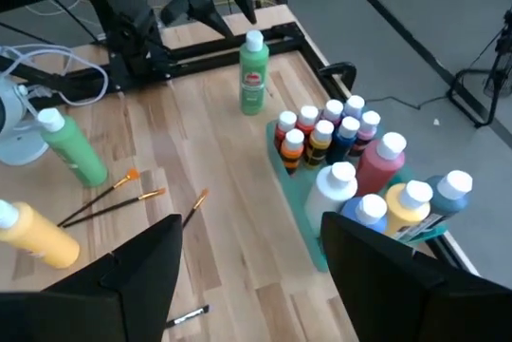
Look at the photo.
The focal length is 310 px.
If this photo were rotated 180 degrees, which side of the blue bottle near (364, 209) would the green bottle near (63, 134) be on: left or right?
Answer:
Right
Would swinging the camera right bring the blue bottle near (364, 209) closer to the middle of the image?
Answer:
Yes
